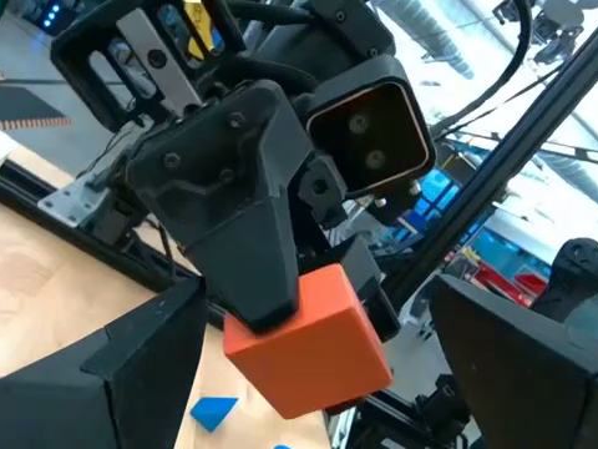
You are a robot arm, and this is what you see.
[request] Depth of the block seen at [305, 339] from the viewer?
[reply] 3.5 inches
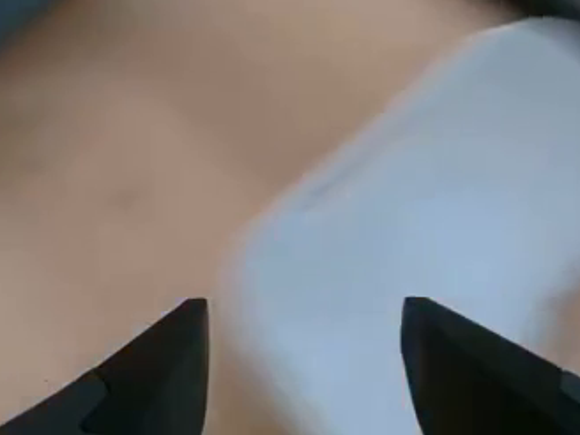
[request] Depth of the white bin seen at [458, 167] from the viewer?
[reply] 9.2 inches
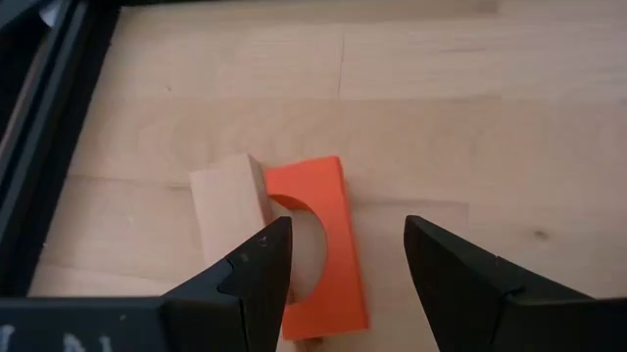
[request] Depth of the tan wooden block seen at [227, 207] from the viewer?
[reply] 5.2 inches
